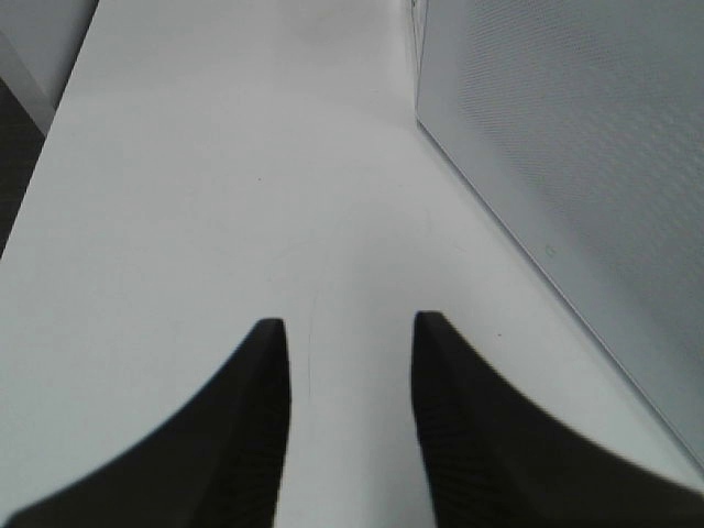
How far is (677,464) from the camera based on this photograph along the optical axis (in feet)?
1.122

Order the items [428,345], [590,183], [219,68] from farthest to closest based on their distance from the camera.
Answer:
1. [219,68]
2. [590,183]
3. [428,345]

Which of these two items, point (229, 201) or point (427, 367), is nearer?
point (427, 367)

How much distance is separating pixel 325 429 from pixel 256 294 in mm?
112

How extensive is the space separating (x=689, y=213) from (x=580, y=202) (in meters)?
0.074

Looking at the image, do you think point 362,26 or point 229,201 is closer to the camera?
point 229,201

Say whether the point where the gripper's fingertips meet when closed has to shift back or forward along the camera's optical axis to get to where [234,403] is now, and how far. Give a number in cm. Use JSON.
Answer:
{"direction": "back", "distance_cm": 3.7}

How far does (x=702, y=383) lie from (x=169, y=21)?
56.6 cm

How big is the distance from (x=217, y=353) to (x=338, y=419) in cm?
9.8

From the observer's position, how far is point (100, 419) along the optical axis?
36.4 cm

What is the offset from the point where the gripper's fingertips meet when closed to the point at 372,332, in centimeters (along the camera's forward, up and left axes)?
(27.1, -3.5, -1.6)

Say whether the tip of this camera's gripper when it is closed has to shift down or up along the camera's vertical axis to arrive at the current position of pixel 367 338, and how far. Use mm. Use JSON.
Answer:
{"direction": "down", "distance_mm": 39}

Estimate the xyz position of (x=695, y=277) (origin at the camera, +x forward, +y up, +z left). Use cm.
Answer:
(27.3, -1.9, -17.2)

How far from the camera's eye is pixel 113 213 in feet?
1.482

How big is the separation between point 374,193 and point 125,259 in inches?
8.10

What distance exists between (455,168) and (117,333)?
0.982 ft

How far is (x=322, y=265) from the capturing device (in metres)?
0.421

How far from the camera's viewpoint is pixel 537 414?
0.079 m

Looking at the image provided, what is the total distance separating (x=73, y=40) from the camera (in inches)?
22.02

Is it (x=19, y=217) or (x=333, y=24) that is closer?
(x=19, y=217)

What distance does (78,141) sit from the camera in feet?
1.622

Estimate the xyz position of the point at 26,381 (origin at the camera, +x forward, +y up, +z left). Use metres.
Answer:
(0.380, -0.098, 0.224)

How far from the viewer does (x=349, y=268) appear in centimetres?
41.9

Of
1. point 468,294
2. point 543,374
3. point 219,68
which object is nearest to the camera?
point 543,374

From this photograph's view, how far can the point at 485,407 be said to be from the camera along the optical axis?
0.266ft

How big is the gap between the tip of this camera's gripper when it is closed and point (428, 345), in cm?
2.1

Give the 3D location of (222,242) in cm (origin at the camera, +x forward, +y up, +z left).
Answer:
(43.4, -0.2, 10.2)
